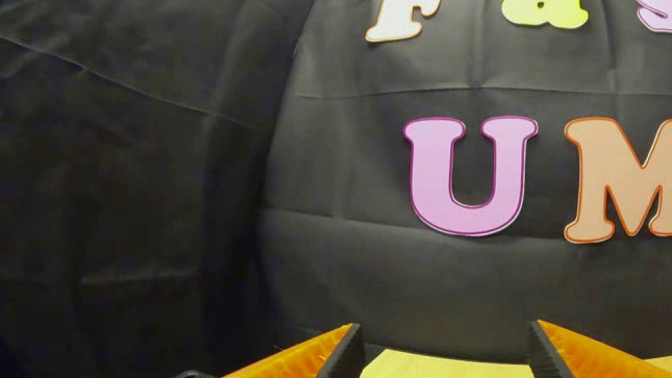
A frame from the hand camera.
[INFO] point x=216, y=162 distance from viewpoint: 76 cm.
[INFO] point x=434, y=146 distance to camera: 73 cm.
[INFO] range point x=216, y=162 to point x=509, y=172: 67 cm.
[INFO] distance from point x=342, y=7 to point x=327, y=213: 80 cm.
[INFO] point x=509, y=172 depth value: 63 cm.
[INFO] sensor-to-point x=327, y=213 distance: 83 cm.
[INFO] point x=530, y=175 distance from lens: 61 cm.
